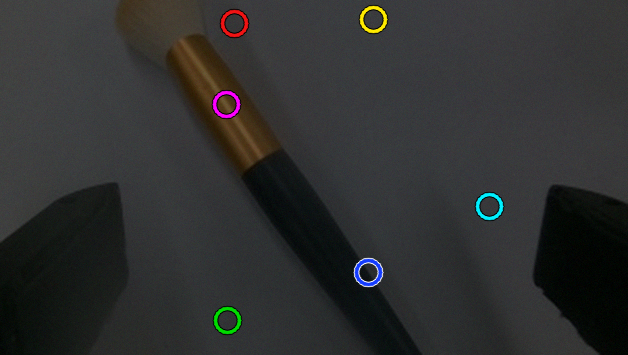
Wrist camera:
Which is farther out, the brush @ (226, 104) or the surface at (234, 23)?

the surface at (234, 23)

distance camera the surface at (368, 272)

0.145 m

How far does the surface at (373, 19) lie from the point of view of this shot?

0.155 m

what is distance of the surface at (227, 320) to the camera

0.148 m

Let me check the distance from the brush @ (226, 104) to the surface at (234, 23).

0.039 m

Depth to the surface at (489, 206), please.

0.145 m

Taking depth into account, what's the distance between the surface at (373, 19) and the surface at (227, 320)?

0.113 m

